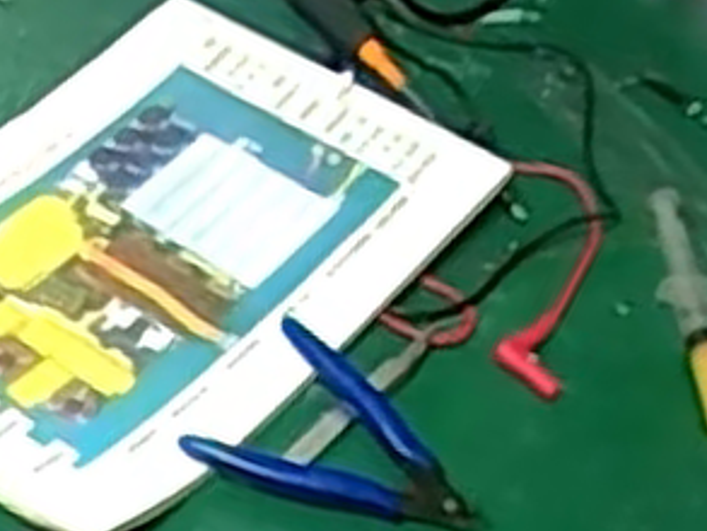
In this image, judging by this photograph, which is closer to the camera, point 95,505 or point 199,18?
point 95,505

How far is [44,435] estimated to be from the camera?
0.692 meters

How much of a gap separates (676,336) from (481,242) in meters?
0.100

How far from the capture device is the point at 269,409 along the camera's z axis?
72.2cm

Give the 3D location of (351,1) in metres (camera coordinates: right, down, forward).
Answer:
(-0.002, -0.142, 0.928)

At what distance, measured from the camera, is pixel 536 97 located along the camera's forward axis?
910 mm

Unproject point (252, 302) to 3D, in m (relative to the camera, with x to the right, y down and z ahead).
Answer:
(-0.046, 0.017, 0.763)

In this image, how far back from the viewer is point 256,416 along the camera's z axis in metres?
0.720

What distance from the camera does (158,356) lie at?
73.8 centimetres

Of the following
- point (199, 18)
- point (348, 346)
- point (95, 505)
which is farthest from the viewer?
point (199, 18)

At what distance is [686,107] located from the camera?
88.6cm

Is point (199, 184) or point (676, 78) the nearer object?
point (199, 184)

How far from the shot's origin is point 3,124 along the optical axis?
2.764 feet

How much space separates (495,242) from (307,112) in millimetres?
119

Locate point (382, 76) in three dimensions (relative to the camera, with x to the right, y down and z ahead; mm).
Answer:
(14, -96, 871)

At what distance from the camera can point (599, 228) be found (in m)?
0.811

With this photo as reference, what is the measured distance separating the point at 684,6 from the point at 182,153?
0.289 metres

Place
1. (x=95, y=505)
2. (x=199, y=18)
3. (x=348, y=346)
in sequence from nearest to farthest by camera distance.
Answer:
(x=95, y=505) → (x=348, y=346) → (x=199, y=18)

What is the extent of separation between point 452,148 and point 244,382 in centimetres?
16.4

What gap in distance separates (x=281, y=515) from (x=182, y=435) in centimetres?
5.4

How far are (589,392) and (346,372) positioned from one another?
110 millimetres

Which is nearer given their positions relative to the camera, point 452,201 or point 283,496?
point 283,496

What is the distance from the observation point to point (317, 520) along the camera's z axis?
682mm
